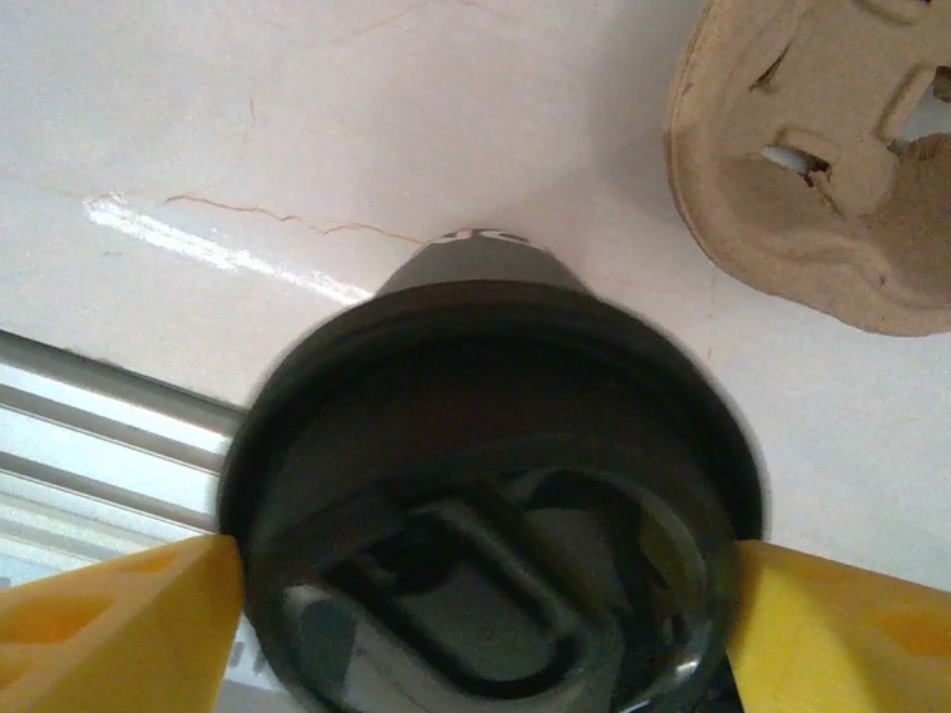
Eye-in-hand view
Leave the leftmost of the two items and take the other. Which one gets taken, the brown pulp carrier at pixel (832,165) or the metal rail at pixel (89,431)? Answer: the brown pulp carrier
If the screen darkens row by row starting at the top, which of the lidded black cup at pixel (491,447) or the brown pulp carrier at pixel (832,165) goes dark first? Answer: the brown pulp carrier
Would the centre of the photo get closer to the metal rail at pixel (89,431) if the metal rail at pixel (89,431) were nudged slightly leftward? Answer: no
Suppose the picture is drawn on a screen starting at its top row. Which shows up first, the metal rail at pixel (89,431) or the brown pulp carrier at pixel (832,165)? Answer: the brown pulp carrier
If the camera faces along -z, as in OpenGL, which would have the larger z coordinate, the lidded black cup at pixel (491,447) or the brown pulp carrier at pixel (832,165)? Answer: the lidded black cup
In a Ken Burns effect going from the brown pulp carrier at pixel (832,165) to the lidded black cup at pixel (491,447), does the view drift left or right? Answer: left
